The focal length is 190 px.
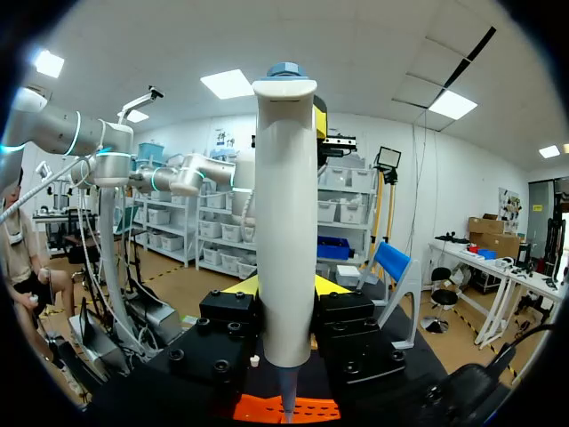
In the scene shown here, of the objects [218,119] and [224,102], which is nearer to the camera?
[224,102]

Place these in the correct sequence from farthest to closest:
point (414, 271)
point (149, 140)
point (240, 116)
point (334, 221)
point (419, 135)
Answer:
1. point (149, 140)
2. point (240, 116)
3. point (419, 135)
4. point (334, 221)
5. point (414, 271)

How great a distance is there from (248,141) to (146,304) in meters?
2.704

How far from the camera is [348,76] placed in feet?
5.596

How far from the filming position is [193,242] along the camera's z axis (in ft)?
9.256

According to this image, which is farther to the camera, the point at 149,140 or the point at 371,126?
the point at 149,140

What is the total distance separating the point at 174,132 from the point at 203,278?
3.042 m

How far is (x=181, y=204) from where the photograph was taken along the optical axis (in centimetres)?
255.3

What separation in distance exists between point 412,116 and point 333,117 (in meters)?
1.305

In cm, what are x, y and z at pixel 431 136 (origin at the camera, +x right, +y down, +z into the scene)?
(244.9, -121.4, 234.5)

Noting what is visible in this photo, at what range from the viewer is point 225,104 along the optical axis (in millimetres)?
2625

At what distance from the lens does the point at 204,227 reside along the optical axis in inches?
97.14

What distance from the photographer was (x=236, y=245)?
2371mm

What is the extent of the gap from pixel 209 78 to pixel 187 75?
12.96 inches

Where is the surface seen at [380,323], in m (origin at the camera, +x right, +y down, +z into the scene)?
(0.225, 0.282, 0.352)

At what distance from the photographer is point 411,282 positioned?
34.4 centimetres

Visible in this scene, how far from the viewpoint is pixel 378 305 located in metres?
0.612
